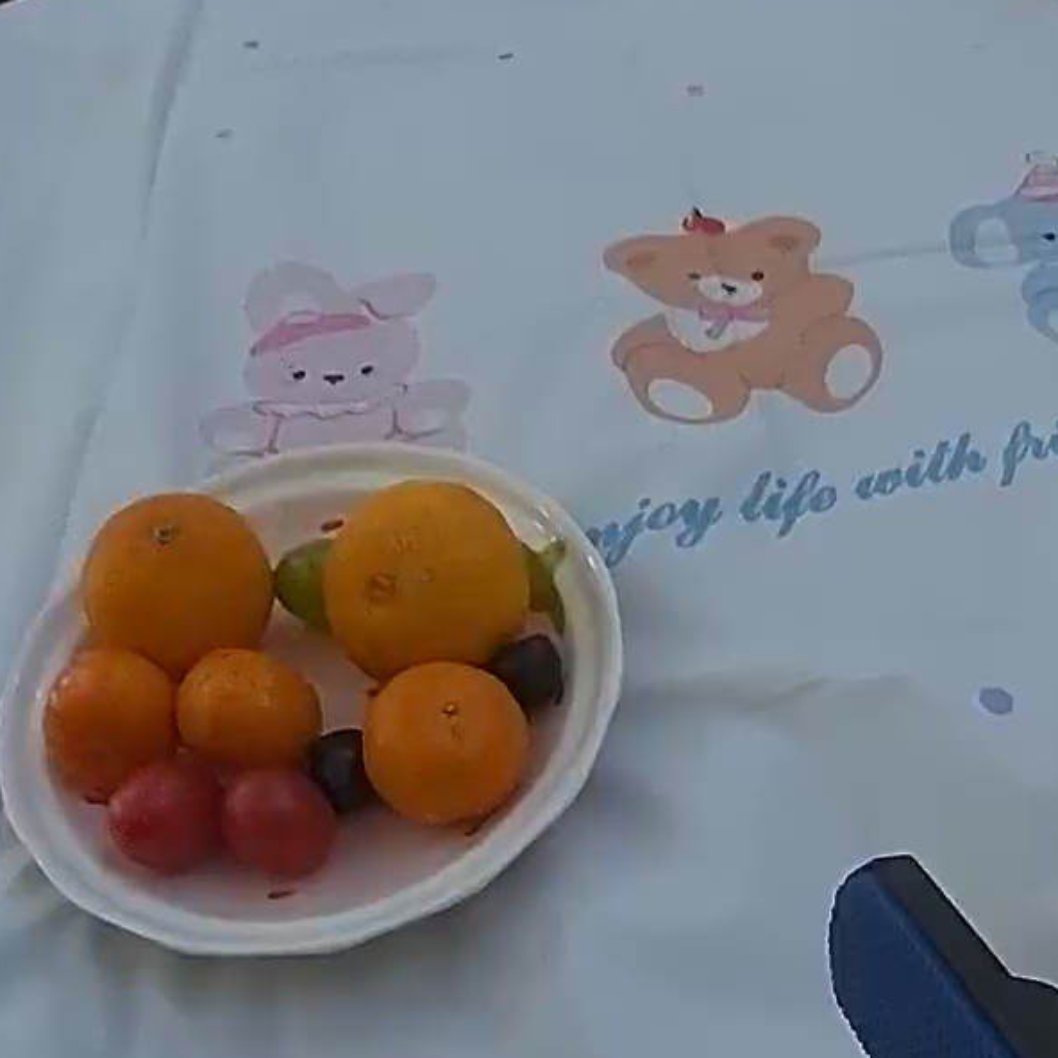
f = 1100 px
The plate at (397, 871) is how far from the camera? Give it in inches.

Approx. 11.6 in

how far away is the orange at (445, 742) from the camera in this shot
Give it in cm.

Approx. 28.8 cm

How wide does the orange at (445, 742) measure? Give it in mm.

Approx. 44 mm

